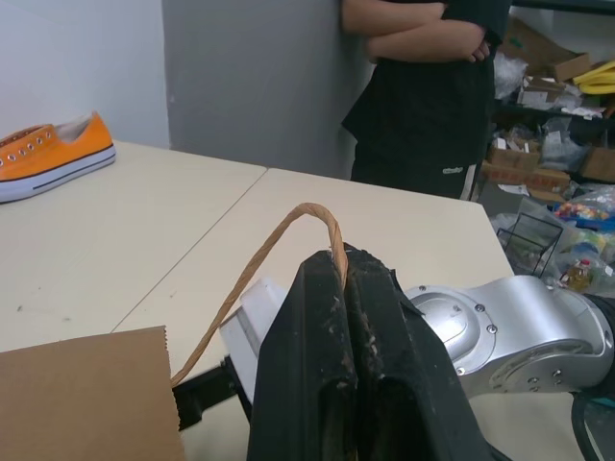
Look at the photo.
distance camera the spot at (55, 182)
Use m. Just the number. 0.526
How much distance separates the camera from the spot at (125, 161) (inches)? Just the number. 25.0
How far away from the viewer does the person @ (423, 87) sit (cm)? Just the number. 92.4
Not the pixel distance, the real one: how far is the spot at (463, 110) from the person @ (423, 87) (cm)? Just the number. 11.7
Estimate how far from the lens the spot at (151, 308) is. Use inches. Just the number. 13.5
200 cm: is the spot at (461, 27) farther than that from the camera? Nope.
